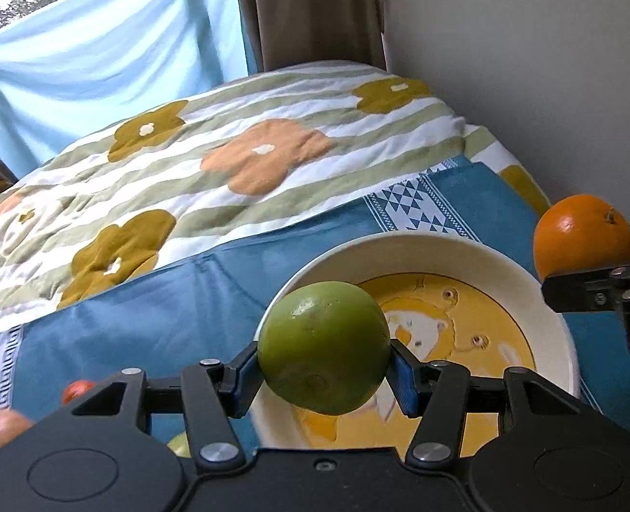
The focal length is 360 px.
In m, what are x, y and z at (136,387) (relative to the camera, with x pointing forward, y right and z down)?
(0.084, -0.049, 0.035)

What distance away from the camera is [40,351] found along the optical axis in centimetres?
26.6

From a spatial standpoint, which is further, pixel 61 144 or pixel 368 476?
pixel 61 144

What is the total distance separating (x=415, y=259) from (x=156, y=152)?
0.833 meters

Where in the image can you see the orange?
[583,234]

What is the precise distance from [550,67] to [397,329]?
2.513 feet

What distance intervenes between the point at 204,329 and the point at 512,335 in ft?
0.736

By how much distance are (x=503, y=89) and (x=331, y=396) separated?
3.146 ft

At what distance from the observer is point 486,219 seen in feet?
0.965

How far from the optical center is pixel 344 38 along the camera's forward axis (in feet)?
4.023

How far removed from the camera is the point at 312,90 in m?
0.962

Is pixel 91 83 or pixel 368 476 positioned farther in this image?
pixel 91 83

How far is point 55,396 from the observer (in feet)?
0.760

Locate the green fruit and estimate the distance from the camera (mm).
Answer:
[323,348], 115 mm

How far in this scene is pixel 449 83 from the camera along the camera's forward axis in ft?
3.224

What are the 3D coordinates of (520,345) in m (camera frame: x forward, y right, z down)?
(0.208, 0.138, 0.059)

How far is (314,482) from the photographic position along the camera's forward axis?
0.054 meters

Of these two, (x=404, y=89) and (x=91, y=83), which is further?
(x=91, y=83)

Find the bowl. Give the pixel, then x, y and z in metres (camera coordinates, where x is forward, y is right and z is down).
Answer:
[433,246], at (0.253, 0.086, -0.007)

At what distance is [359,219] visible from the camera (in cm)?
32.2
